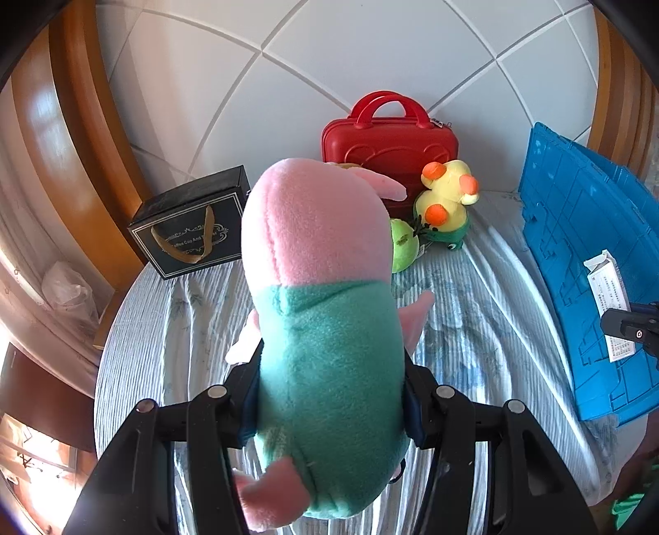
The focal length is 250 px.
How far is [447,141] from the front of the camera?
43.0cm

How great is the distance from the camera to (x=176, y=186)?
662 millimetres

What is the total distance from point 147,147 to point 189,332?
0.58 meters

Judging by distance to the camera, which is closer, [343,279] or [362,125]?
[343,279]

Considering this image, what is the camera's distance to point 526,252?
1.583 feet

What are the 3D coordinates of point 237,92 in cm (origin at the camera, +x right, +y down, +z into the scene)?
(-22.5, -46.1, 47.5)

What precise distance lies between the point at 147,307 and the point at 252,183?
0.45 m

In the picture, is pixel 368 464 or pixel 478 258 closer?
pixel 368 464

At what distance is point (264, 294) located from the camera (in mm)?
92

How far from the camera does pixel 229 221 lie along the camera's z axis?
1.575 feet

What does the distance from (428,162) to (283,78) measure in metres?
0.40

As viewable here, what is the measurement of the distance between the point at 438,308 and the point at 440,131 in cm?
35.9

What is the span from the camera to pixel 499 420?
2.41 inches

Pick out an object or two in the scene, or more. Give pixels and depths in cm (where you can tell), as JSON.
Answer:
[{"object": "blue crate", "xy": [563, 254]}, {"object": "green shirt", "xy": [325, 329], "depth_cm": 8.3}]

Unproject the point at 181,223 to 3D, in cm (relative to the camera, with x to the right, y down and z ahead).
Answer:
(-30.3, -11.3, 44.9)

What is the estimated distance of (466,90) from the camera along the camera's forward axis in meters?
0.45

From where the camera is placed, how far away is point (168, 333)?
431 millimetres

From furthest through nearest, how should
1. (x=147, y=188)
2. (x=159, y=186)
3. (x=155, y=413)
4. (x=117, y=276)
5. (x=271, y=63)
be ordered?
(x=117, y=276), (x=159, y=186), (x=147, y=188), (x=271, y=63), (x=155, y=413)
